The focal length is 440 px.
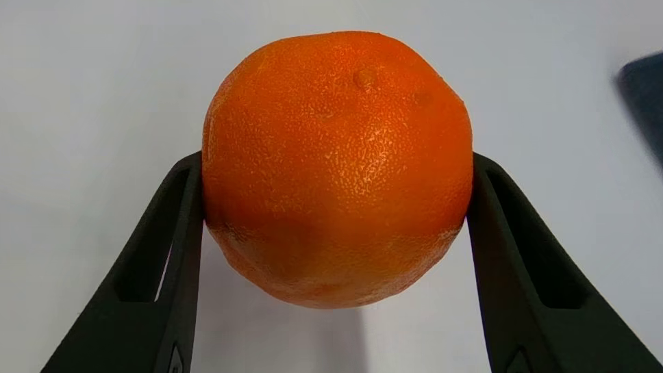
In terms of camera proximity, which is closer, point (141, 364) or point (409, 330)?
point (141, 364)

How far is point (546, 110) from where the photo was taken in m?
0.296

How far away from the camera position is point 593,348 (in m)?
0.079

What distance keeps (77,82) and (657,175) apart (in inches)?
13.47

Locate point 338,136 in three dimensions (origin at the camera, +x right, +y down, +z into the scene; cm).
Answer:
(0.1, -1.1, 9.5)

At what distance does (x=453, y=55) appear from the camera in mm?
309

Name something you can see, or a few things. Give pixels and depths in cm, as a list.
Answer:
- orange (338, 170): 9.4 cm

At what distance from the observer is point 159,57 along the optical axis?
10.06 inches

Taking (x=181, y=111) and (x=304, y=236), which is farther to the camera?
(x=181, y=111)

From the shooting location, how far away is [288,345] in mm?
181

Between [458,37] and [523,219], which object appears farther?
[458,37]

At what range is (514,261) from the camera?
94 mm

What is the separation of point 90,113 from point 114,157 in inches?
1.30

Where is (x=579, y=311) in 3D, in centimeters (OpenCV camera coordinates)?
(4.5, 2.3, 8.5)

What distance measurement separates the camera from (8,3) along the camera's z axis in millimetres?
255

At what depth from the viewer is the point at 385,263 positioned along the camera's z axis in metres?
0.103

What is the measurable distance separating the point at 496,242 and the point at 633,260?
0.186m

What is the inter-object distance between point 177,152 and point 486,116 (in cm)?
18.6
